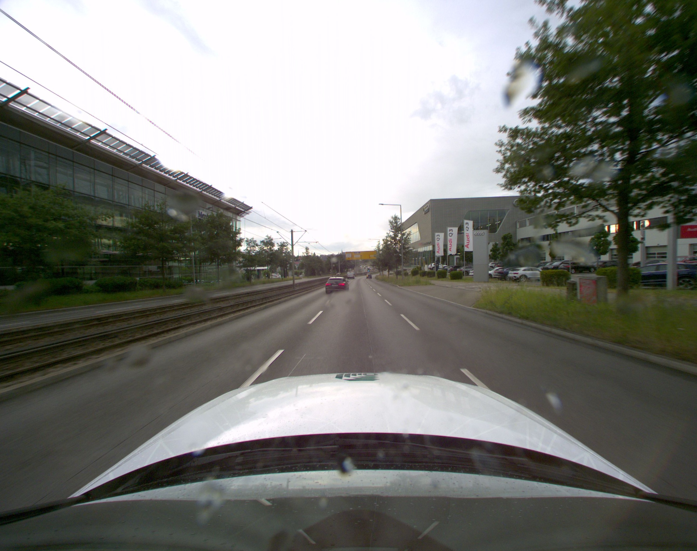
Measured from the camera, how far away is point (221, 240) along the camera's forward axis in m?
39.1

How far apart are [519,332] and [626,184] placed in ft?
13.8

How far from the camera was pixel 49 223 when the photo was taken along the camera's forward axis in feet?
57.8

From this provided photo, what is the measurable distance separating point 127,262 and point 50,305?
10690 mm

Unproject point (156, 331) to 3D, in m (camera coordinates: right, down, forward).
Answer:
(-6.23, 1.79, 8.28)

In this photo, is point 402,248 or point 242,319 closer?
point 242,319

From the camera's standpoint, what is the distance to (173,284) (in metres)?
39.6

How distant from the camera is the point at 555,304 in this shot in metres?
8.04

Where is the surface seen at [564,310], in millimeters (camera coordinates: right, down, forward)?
(6301, 1086, 7806)

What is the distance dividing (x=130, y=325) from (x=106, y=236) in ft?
54.3

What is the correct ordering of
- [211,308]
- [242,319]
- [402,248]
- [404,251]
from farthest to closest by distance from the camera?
[404,251], [402,248], [211,308], [242,319]

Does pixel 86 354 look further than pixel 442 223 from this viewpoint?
No

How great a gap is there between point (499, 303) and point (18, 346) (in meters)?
14.5

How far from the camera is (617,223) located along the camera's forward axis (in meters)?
6.52

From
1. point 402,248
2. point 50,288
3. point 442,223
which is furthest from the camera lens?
point 442,223

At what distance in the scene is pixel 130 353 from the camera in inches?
204

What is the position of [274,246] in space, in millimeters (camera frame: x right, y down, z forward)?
(-20139, -7000, 66303)

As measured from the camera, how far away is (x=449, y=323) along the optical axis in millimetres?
7976

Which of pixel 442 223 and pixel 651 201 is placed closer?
pixel 651 201

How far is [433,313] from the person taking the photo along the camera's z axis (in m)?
10.2

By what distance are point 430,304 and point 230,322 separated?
29.6 feet

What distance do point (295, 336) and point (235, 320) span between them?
3685 millimetres

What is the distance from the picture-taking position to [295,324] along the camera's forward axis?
814 centimetres
